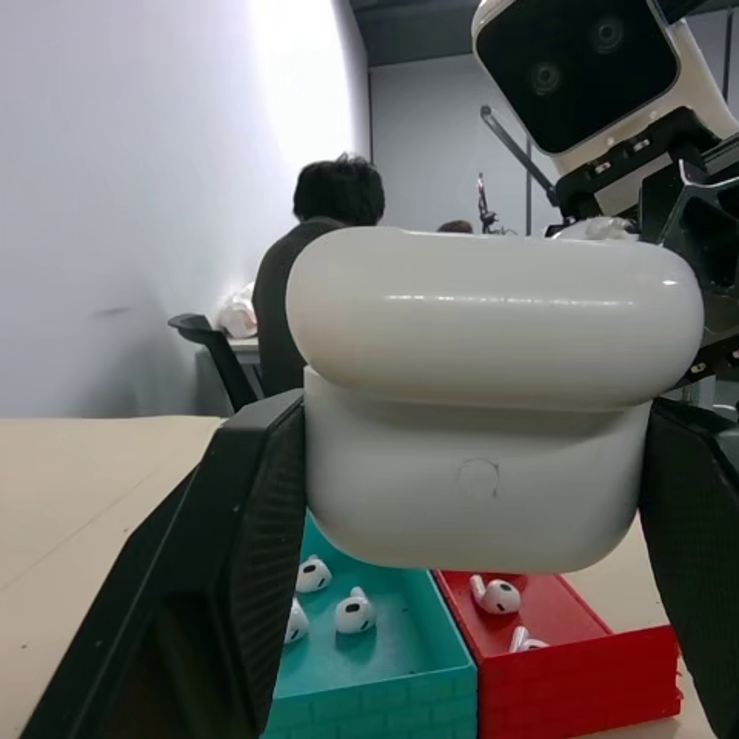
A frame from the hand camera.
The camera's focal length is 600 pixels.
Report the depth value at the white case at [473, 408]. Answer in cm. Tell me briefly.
From the viewpoint of this photo, the white case at [473, 408] is 8.4 centimetres away.
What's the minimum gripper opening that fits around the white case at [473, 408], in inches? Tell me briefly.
Width-wise, the white case at [473, 408] comes in at 2.0 inches.
